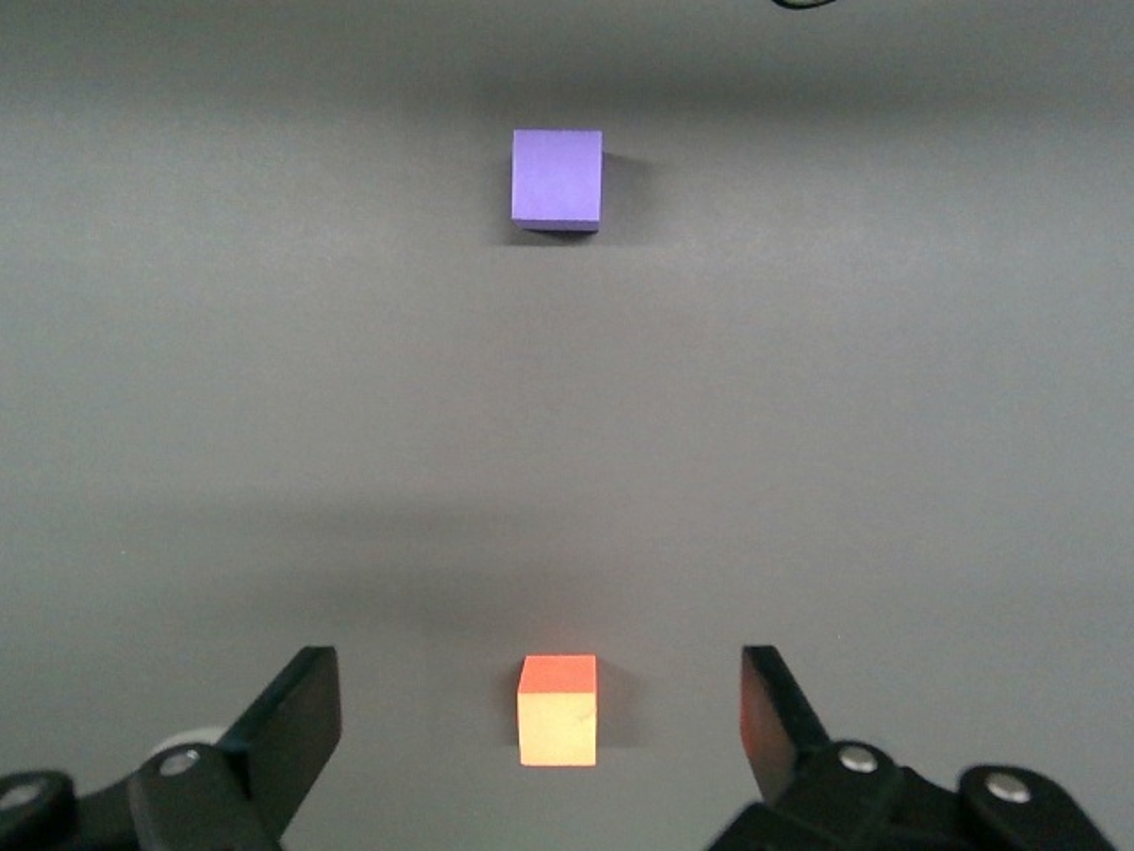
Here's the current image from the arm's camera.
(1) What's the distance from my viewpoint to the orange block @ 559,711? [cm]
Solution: ~53.5 centimeters
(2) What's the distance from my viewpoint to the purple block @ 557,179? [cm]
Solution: ~47.3 centimeters
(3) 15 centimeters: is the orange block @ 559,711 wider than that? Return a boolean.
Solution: false
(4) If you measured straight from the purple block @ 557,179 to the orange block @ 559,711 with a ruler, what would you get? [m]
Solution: ~0.398 meters
